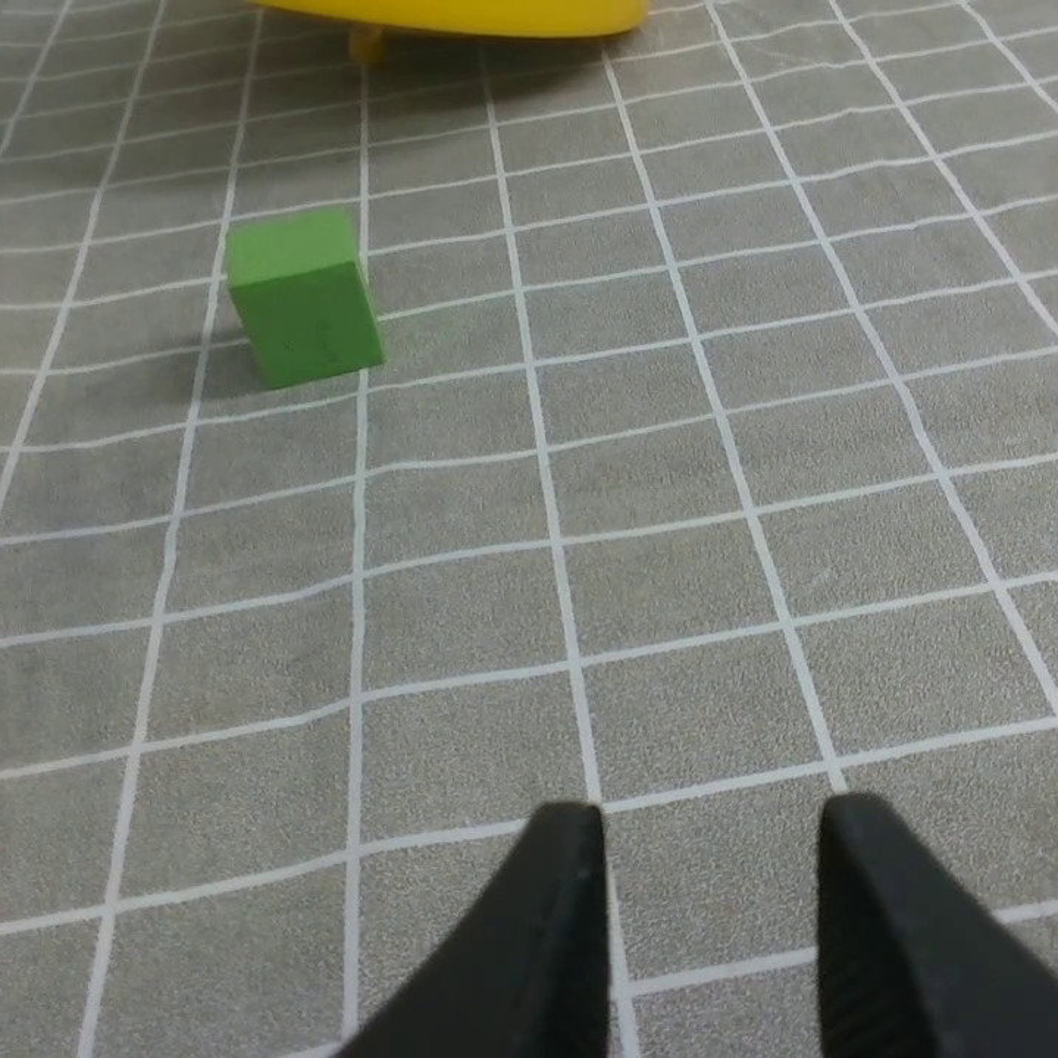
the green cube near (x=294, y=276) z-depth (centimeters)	37.5
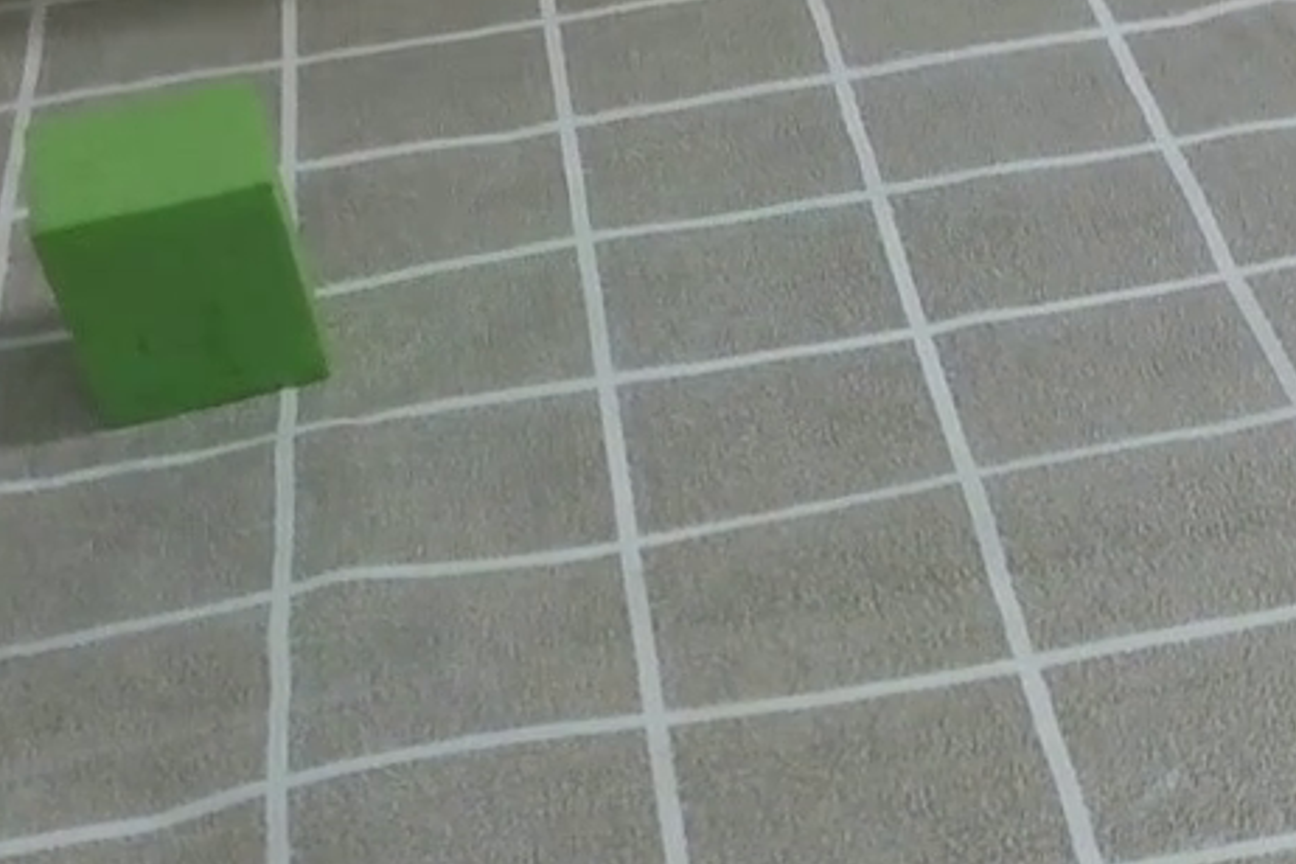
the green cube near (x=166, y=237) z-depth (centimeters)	37.8
